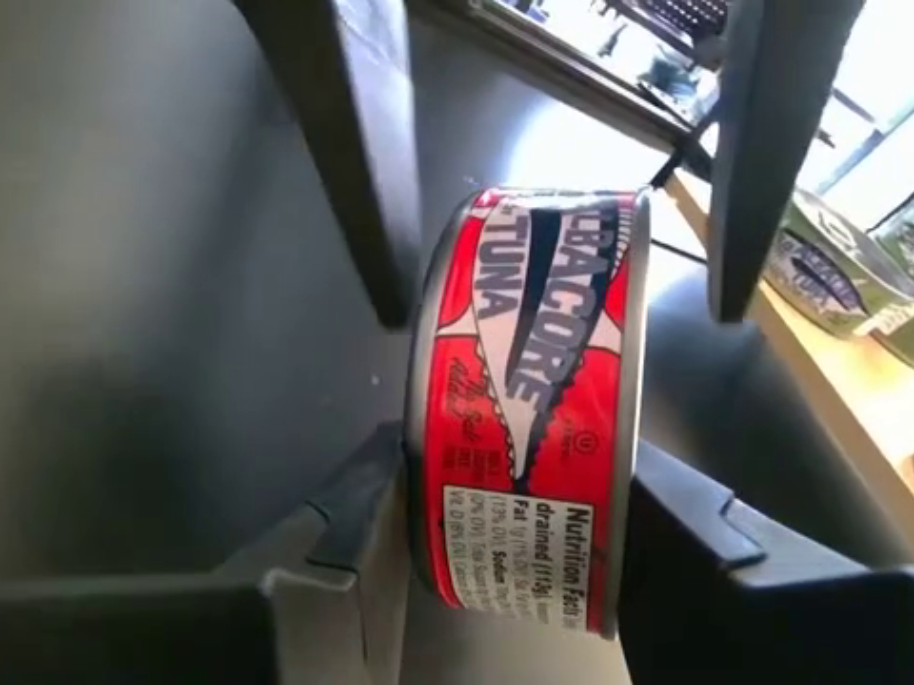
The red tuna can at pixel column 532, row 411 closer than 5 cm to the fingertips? Yes
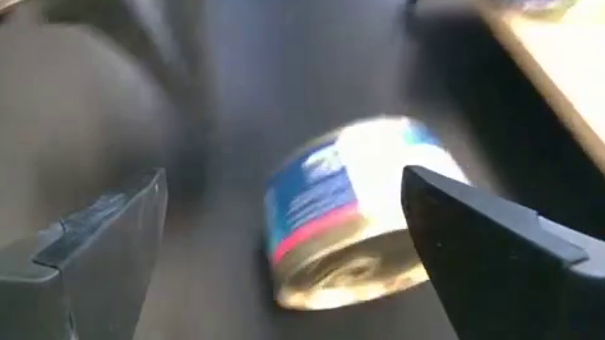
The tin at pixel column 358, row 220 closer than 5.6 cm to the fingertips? Yes
